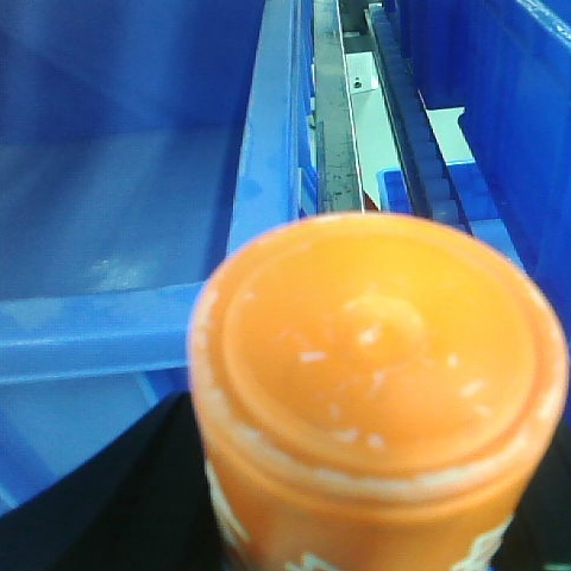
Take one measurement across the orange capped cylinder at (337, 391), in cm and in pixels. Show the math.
True span: about 4.8 cm
Edge pixels: (190, 391), (566, 391)
Span in pixels = 566 - 190 = 376 px
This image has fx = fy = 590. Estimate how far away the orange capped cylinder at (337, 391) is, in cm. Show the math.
Depth = focal length * true span / span in pixels = 590 * 4.8 / 376 = 7.5 cm
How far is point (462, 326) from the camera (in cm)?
7.8
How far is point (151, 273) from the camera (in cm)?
42.6
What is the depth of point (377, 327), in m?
0.076
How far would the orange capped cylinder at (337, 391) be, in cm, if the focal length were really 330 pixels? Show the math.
Depth = focal length * true span / span in pixels = 330 * 4.8 / 376 = 4.2 cm
